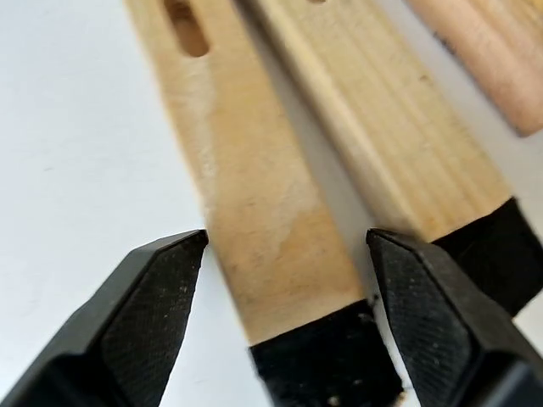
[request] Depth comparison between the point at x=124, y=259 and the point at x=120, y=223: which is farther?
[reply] point at x=120, y=223
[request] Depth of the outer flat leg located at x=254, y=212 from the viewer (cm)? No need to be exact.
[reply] 8
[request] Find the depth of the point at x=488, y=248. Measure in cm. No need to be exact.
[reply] 9
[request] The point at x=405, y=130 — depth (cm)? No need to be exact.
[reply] 9
